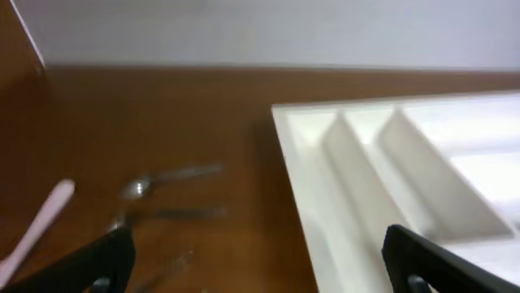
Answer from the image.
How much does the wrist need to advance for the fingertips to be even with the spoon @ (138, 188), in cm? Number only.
18.4
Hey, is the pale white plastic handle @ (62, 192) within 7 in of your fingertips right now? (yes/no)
No
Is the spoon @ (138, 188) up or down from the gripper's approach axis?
down
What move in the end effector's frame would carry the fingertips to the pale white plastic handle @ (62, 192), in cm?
left: 23.1, down: 10.9 and forward: 17.8
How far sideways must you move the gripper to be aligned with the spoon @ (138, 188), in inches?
left: 5.6
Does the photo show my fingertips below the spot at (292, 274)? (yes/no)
No
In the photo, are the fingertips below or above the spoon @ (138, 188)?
Below
